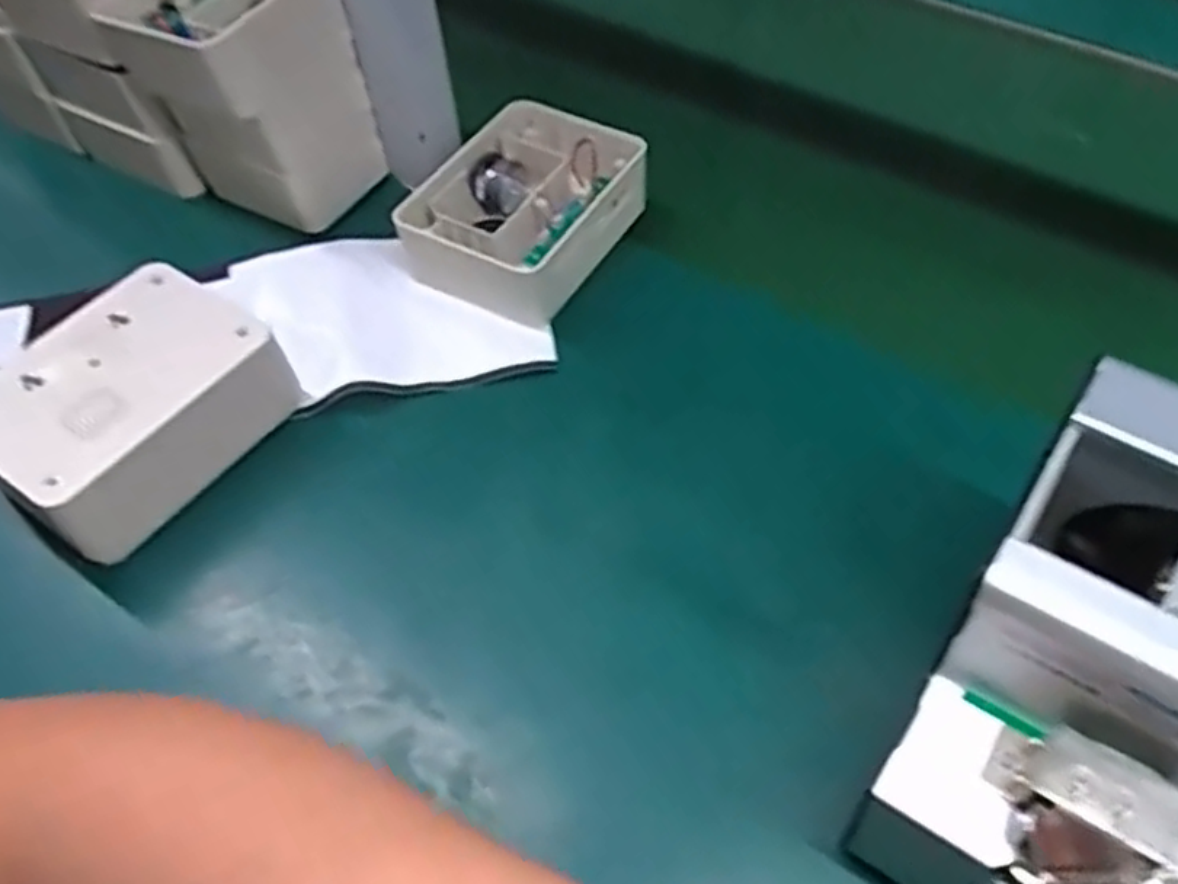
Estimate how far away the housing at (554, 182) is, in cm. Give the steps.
Endpoints: (596, 122), (449, 295)
True size ≈ 14.6 cm
Apparent size = √((596 − 449)² + (295 − 122)²) = 227 px
Focal length ≈ 950 px
Distance from the camera = focal length × true size ÷ apparent size = 950 × 14.6 ÷ 227 = 61.1 cm
